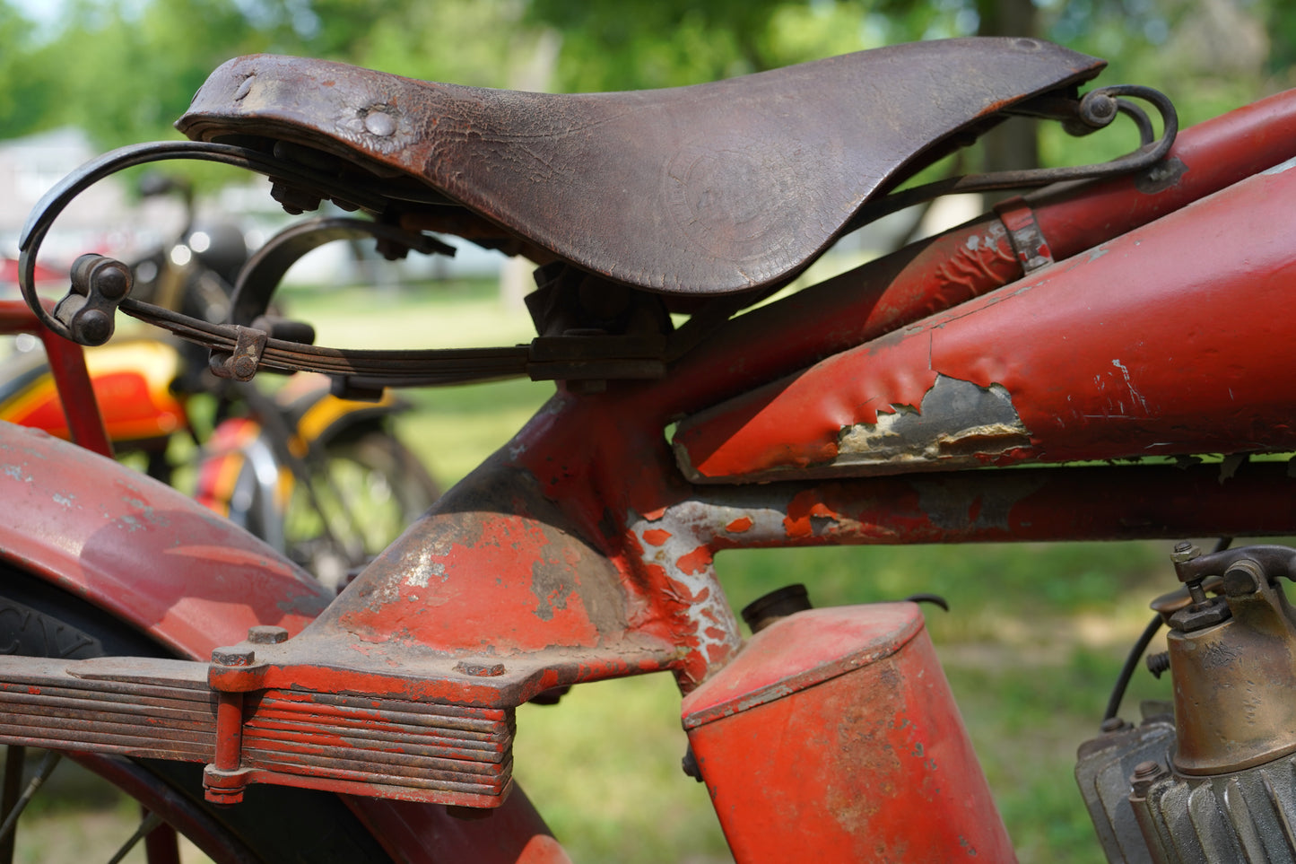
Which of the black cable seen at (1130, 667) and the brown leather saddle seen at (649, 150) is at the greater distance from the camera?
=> The black cable
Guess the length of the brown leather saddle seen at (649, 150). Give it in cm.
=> 27.4 cm
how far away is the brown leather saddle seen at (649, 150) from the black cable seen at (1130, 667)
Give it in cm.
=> 26.7 cm
